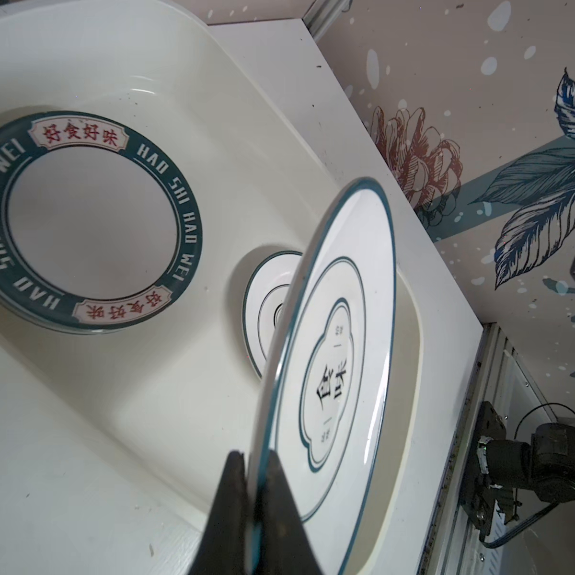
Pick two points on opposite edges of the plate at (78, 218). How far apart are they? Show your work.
Actual size: about 18.0 cm
Edge pixels: (79, 112), (79, 332)
Size in pixels = 332 - 112 = 220 px
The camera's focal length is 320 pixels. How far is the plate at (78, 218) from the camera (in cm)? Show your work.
Distance from the camera = focal length * actual size / size in pixels = 320 * 18.0 / 220 = 26.2 cm
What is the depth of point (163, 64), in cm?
35.4
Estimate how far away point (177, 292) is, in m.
0.29
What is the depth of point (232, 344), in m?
0.34
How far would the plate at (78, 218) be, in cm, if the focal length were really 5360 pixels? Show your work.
Distance from the camera = focal length * actual size / size in pixels = 5360 * 18.0 / 220 = 438.5 cm
